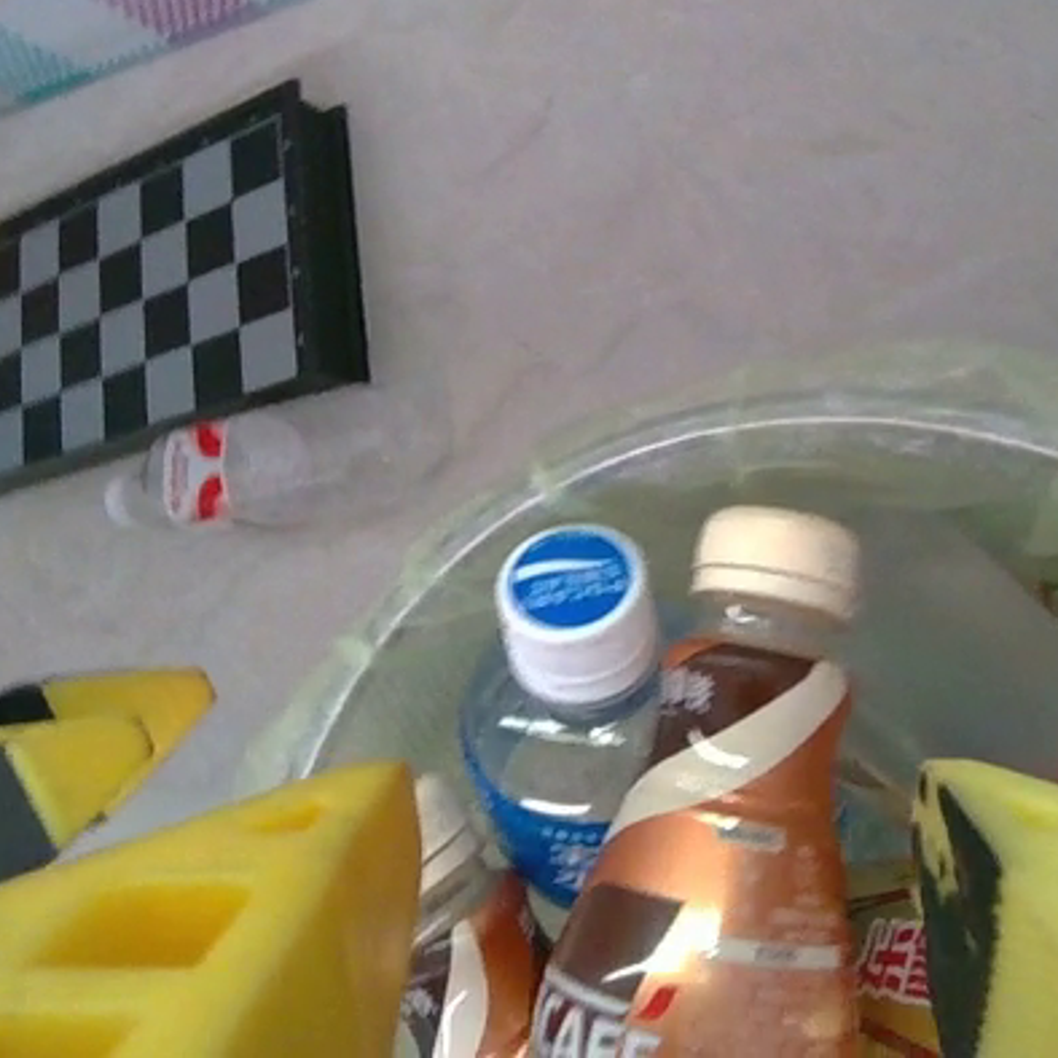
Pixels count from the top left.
Let's figure out how wide the white cap at (798,559) is. -> 0.017 m
Which is the closer of the two, the checkerboard at (178,291) or the blue-labelled bottle at (559,715)? -> The blue-labelled bottle
So how long's the white cap at (798,559)? -> 0.032 m
Camera-to-orange bottle at (707,943) range? -> 0.175 m
Can you tell how far the white cap at (798,559) is from the camera? -> 0.204 m
